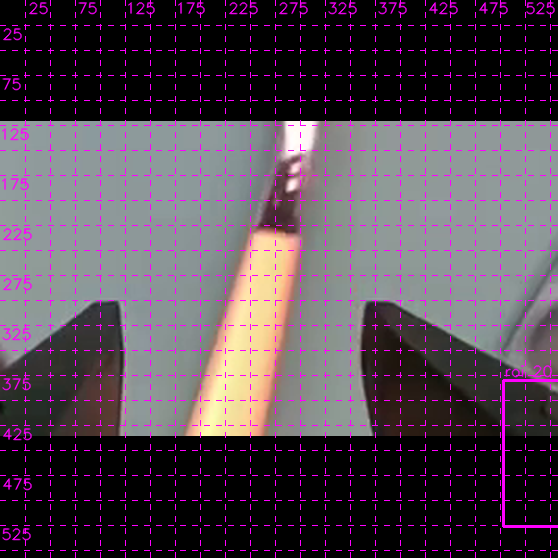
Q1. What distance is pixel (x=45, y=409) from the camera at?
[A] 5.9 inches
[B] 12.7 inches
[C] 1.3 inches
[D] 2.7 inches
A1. D

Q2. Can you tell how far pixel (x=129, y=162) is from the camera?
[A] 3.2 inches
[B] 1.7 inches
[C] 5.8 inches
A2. C

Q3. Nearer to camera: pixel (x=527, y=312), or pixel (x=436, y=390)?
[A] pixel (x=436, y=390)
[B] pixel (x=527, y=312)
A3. A

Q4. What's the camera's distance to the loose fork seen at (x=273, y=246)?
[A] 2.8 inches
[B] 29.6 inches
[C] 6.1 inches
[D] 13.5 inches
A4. C

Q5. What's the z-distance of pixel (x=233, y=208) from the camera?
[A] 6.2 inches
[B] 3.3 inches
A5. A

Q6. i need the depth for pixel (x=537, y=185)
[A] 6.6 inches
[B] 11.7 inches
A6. A

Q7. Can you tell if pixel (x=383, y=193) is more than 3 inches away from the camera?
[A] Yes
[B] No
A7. A

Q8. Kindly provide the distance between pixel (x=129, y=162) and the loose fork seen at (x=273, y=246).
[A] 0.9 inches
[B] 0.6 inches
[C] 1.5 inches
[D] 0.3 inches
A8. C

